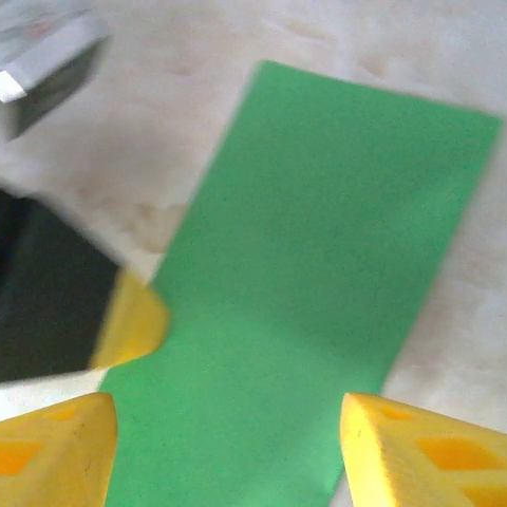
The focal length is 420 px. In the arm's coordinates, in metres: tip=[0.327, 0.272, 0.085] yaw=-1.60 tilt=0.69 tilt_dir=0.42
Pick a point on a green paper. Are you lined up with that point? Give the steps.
Green paper: at (295, 277)
Going straight down, the gripper lands at: (291, 376)
Error right in the picture ≈ 0.003 m
Error up in the picture ≈ 0.039 m
Picture right, in the arm's axes = (cos(yaw), sin(yaw)) = (cos(-1.60), sin(-1.60)) = (-0.029, -1.000)
Picture up, in the arm's axes = (-sin(yaw), cos(yaw)) = (1.000, -0.029)
Move = error right × picture right + error up × picture up = 0.003 × (-0.029, -1.000) + 0.039 × (1.000, -0.029) = (0.039, -0.004) m
Target = tip + move = (0.327, 0.272) + (0.039, -0.004) = (0.366, 0.268) m
Distance to move = √(0.039² + (-0.004)²) = 0.039 m
Lined up (within 0.02 m)? 0.039 ≥ 0.02, so no
